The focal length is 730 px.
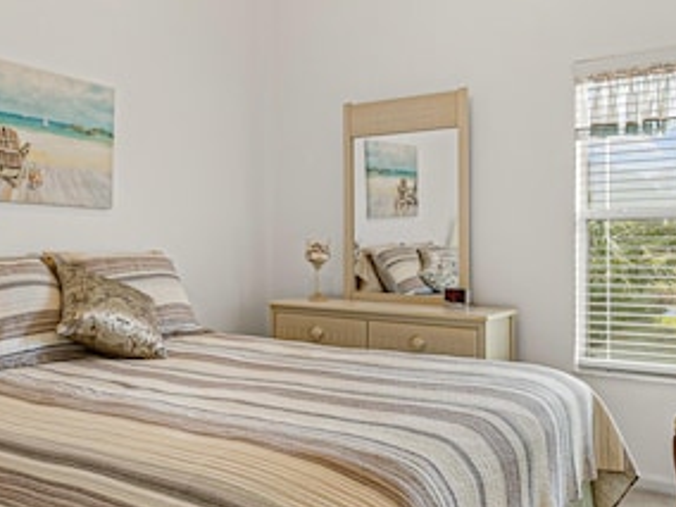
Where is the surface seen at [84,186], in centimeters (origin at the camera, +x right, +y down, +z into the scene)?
(-119, -31, 329)

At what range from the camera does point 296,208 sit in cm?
452

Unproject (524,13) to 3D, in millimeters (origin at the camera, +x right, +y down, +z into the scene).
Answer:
(923, -1220, 3836)

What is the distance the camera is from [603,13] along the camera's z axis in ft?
12.0

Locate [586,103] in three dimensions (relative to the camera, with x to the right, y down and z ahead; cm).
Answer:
(118, -73, 372)

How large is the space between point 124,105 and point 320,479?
2.60 m

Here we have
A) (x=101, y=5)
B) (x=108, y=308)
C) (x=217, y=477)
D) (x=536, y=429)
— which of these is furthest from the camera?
(x=101, y=5)

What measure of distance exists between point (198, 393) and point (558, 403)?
106 centimetres

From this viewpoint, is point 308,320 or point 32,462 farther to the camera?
point 308,320

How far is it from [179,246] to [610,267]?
7.11 ft

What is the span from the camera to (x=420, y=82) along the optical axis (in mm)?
4128

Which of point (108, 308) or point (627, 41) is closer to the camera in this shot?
point (108, 308)

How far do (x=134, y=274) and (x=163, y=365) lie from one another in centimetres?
71

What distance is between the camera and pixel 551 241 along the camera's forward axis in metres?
3.80

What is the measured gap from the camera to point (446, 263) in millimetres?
4006

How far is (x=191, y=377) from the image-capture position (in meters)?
2.34

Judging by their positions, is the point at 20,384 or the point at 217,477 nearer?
the point at 217,477

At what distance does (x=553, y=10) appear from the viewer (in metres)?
3.77

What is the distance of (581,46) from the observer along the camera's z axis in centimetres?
371

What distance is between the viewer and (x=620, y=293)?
372 centimetres

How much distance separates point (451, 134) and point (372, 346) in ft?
3.95

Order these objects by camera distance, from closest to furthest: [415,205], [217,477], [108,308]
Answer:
1. [217,477]
2. [108,308]
3. [415,205]

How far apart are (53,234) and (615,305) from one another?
8.79ft
